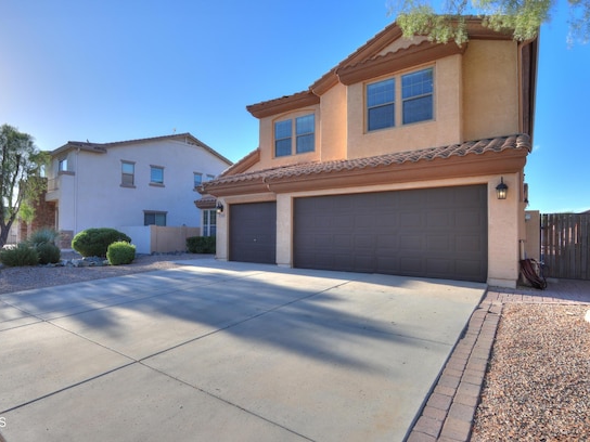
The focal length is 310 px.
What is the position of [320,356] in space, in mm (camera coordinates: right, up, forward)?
(288, -1569, 3608)

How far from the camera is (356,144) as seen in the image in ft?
34.6

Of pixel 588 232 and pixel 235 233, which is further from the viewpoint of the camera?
pixel 235 233

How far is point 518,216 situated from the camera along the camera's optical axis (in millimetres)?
7771

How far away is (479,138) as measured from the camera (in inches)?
354

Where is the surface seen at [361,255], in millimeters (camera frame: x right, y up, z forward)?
(1997, -1035, 9526)

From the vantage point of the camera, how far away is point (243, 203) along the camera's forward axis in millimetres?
12497

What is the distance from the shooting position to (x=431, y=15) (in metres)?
6.40

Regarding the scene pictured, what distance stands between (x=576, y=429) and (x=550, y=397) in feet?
1.52

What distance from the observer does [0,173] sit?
16529 millimetres

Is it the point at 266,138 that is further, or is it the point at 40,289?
the point at 266,138

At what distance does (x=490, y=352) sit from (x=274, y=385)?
264cm

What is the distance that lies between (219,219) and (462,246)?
8.93m

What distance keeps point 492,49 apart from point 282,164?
765 centimetres

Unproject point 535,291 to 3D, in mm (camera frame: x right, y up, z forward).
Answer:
(5277, -1568, 7144)

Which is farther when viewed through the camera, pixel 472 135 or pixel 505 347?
pixel 472 135

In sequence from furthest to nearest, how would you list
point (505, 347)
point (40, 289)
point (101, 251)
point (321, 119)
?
point (101, 251)
point (321, 119)
point (40, 289)
point (505, 347)

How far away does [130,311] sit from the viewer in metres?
5.41

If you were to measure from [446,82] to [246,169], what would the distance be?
834 cm

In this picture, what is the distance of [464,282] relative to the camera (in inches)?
312

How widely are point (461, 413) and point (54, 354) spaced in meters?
4.34

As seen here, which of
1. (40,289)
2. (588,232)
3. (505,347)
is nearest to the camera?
(505,347)

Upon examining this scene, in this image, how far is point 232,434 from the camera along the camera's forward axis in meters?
2.26
